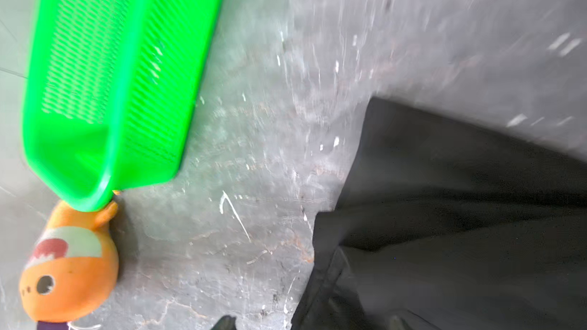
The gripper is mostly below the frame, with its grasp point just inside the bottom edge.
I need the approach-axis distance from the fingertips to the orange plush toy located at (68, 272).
0.168 m or so.

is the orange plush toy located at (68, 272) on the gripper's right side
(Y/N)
N

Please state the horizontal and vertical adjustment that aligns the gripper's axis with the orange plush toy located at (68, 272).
It's 0.318 m left and 0.139 m down in the gripper's frame.

